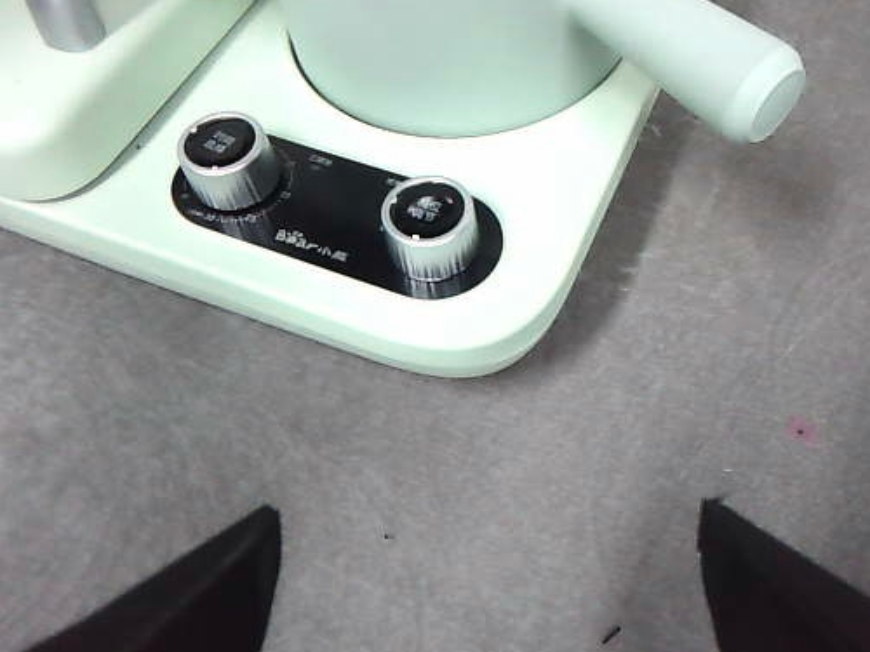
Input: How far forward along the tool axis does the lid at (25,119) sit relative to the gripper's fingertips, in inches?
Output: approximately 7.7in
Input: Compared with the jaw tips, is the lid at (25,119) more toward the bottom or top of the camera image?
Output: top
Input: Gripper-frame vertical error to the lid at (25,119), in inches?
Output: up: 1.7in
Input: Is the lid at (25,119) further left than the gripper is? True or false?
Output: true
